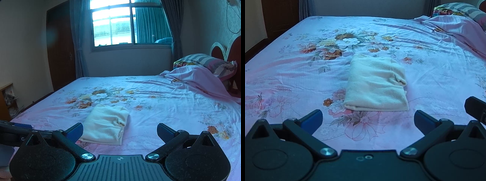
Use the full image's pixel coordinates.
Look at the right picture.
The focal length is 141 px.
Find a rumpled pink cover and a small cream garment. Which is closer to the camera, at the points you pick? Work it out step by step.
Rumpled pink cover: at (467, 33), depth ≈ 80.0 cm
Small cream garment: at (376, 84), depth ≈ 43.9 cm
Compare the depths: 43.9 < 80.0
Closer: small cream garment
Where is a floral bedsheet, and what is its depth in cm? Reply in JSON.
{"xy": [278, 70], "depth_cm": 54.1}
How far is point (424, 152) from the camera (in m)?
0.060
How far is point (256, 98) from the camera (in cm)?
40.1
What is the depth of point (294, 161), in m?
0.048
